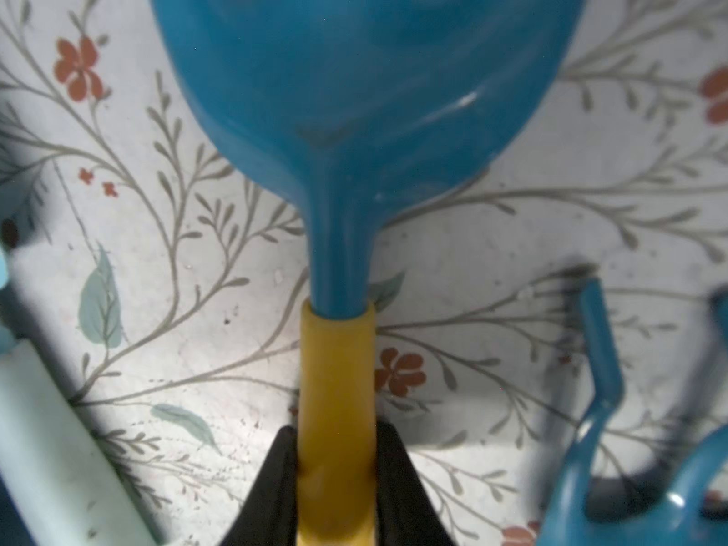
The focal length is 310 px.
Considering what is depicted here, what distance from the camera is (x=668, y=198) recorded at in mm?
74

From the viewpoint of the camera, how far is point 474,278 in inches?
3.27

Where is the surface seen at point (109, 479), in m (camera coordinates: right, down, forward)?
(-0.092, 0.070, 0.105)

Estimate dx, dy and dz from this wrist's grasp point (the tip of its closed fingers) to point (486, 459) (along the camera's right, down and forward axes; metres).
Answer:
(0.046, 0.007, 0.007)

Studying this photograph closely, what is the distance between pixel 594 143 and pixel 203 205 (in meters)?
0.095

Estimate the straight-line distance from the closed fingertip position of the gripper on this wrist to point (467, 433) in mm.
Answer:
39

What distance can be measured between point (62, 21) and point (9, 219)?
55mm

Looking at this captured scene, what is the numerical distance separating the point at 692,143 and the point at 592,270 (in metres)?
0.031

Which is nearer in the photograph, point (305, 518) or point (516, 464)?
point (305, 518)

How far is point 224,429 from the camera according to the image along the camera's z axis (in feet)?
0.341

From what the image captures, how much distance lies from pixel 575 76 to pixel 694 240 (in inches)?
1.83

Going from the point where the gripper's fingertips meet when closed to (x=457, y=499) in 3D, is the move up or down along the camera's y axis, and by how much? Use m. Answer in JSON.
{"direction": "down", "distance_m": 0.024}

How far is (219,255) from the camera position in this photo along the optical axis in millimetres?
84

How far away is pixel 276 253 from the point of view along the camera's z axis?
0.272 feet

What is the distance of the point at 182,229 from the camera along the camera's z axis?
82 mm

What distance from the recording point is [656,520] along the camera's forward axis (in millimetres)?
92

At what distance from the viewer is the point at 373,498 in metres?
0.082

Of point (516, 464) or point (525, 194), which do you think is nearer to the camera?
point (525, 194)

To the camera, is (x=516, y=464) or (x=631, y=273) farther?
(x=516, y=464)

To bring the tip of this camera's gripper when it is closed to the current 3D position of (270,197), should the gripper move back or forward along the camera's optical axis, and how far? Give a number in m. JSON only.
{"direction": "back", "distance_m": 0.018}

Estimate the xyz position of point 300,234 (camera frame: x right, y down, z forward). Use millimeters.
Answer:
(-17, -10, 81)

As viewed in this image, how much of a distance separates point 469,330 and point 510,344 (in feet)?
0.038

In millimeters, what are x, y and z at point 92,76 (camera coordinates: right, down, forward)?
(-67, -45, 70)

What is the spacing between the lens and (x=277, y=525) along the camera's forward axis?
63 mm

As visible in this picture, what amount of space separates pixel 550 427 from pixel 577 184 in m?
0.066
